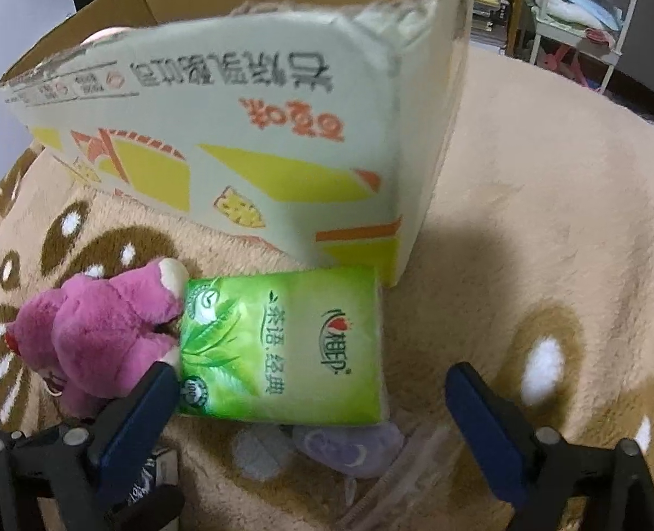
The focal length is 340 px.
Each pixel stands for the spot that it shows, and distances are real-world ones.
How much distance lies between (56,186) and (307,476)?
11.22 inches

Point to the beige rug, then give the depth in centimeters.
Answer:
[560,236], 13.8 centimeters

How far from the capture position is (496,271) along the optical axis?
13.7cm

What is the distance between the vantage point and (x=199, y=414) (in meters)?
0.104

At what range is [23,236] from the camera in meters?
0.198

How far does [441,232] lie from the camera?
14.9 cm

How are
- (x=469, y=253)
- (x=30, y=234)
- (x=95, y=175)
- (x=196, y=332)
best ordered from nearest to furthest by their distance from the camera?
(x=196, y=332) → (x=469, y=253) → (x=95, y=175) → (x=30, y=234)

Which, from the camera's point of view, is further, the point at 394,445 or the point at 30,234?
the point at 30,234

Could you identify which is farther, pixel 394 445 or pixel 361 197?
pixel 394 445

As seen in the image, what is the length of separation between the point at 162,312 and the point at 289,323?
2.45 inches

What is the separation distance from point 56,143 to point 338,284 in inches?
7.32

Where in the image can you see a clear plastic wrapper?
(396, 487)

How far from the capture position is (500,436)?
0.070 meters

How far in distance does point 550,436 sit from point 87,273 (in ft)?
0.772

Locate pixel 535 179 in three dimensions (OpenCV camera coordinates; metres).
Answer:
(0.113, -0.047, 0.153)

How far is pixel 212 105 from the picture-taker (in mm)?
73

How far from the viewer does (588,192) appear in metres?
0.145

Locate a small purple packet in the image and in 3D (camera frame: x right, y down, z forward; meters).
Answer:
(352, 449), at (0.010, 0.068, 0.112)

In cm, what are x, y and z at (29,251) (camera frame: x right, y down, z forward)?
(-23.2, -1.2, 18.8)

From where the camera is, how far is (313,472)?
0.117 metres

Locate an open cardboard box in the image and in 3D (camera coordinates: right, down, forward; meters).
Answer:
[259, 127], at (-0.016, -0.033, 0.075)

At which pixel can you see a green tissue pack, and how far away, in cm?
[281,350], 10.3 cm
